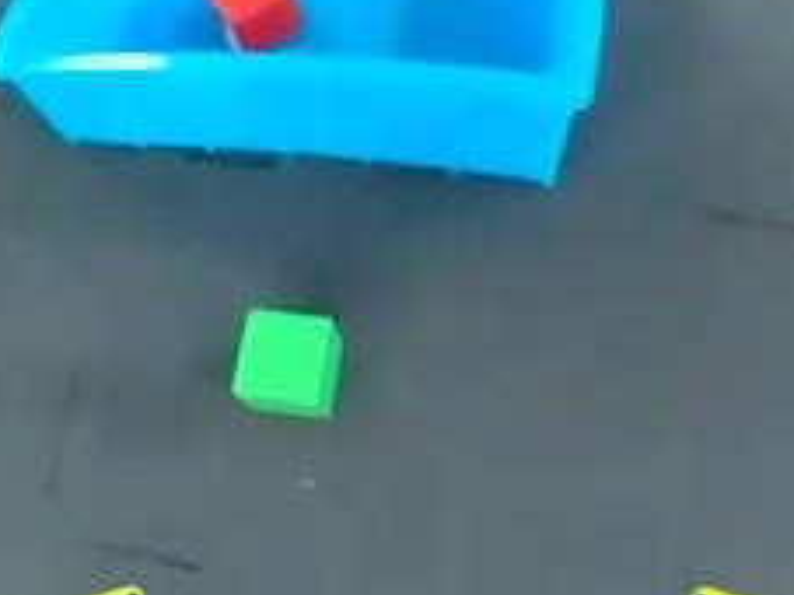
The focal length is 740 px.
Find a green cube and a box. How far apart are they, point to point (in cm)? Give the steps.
Green cube: at (288, 362), depth ≈ 24.2 cm
Box: at (309, 113), depth ≈ 25.4 cm
Offset in the image plane ≈ 8.9 cm
Depth offset = 25.4 - 24.2 = 1.2 cm
Distance = sqrt(offset in the image plane^2 + depth offset^2) = sqrt(8.9^2 + 1.2^2) = 9.0 cm
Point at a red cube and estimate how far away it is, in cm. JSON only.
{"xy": [253, 1], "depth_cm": 27.7}
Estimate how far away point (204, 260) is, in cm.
28.3
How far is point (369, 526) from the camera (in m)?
0.255
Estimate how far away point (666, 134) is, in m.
0.292
